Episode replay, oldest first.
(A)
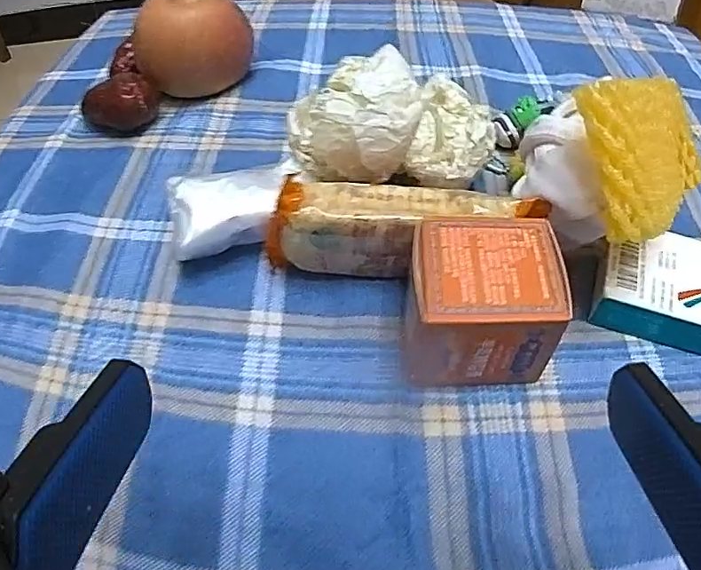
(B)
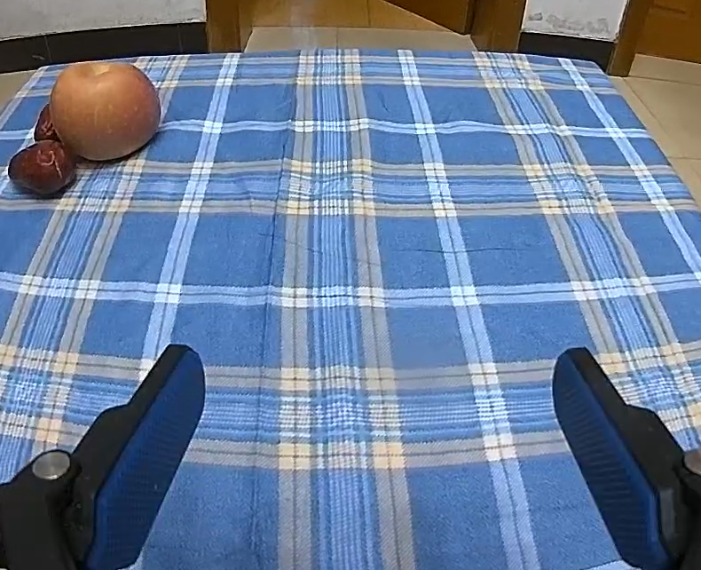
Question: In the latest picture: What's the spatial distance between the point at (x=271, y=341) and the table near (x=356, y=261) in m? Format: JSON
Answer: {"estimate_m": 0.066}

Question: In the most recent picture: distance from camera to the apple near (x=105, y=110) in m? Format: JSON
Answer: {"estimate_m": 0.308}

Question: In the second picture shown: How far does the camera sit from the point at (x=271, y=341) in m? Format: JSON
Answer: {"estimate_m": 0.257}

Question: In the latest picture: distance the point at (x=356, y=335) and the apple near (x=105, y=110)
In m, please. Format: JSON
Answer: {"estimate_m": 0.211}

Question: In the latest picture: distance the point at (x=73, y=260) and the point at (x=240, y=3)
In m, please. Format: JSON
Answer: {"estimate_m": 1.500}

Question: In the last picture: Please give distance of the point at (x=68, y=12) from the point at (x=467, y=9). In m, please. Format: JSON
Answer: {"estimate_m": 1.360}

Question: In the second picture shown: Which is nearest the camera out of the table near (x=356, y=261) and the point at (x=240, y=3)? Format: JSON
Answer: {"estimate": "table near (x=356, y=261)"}

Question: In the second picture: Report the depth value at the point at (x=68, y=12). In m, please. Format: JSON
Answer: {"estimate_m": 1.424}

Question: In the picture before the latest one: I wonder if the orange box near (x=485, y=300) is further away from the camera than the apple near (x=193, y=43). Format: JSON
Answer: {"estimate": false}

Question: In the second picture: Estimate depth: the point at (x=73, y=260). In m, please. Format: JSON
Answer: {"estimate_m": 0.284}

